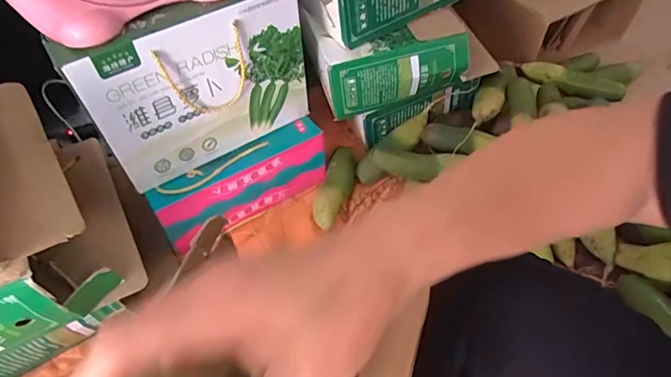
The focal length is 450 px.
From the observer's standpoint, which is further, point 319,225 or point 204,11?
point 319,225

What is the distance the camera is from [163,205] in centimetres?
76.9

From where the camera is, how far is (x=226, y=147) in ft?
2.663

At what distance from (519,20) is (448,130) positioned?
0.481 m

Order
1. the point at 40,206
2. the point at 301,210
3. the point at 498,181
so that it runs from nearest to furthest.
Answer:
1. the point at 498,181
2. the point at 40,206
3. the point at 301,210

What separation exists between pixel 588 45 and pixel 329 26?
2.521ft

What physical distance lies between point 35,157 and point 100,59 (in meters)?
0.195

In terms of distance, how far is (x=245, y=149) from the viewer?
2.711ft

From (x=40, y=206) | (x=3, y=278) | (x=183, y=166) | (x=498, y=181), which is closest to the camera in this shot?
(x=498, y=181)

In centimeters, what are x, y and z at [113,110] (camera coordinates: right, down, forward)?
(-32.1, -11.3, 64.5)

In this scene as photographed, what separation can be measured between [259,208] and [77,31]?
438mm

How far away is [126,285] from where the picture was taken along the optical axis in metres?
0.664

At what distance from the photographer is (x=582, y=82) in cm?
102.4

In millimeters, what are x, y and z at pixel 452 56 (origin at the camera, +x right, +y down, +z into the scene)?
(215, -242, 819)

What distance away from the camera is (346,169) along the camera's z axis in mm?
919

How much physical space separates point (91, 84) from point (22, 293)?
28.0cm

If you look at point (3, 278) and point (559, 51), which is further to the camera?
point (559, 51)

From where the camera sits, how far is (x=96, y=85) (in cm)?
60.7

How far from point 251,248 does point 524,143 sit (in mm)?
690

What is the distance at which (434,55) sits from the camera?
2.653 ft

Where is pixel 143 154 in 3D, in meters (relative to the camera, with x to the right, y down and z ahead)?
(-0.313, -0.056, 0.725)

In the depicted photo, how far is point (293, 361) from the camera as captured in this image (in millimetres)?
168

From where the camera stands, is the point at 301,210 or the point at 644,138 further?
the point at 301,210
